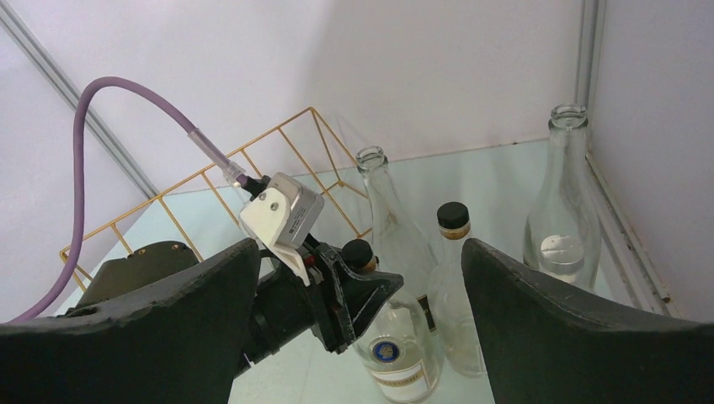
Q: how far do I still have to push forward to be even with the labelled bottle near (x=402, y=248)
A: 14.6 centimetres
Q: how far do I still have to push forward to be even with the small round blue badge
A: 3.7 centimetres
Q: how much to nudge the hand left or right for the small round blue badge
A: 2.7 centimetres right
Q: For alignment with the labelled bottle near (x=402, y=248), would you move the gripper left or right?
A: Right
